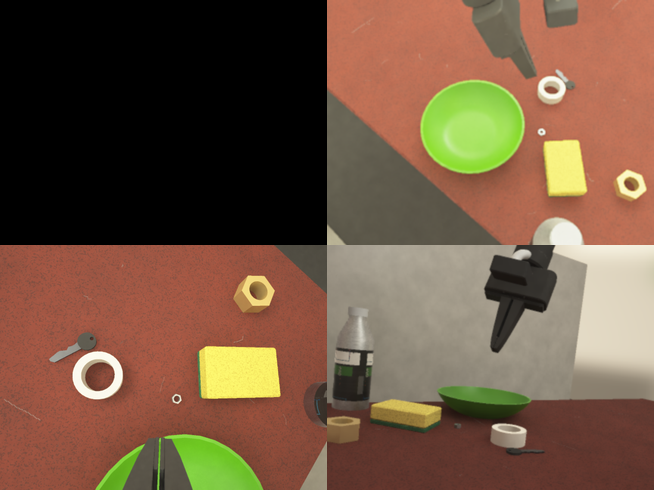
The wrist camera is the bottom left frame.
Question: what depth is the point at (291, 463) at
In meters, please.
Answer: The camera is 0.236 m from the point at (291, 463).

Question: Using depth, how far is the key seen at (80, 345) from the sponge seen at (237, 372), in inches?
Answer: Approximately 6.7 in.

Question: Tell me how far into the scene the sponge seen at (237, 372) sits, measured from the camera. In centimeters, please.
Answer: The camera is 21.2 cm from the sponge seen at (237, 372).

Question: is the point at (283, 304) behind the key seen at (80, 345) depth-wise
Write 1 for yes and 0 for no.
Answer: 1

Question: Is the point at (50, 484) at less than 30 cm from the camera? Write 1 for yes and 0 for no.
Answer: 1

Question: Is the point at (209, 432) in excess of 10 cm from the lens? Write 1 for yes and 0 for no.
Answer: 1

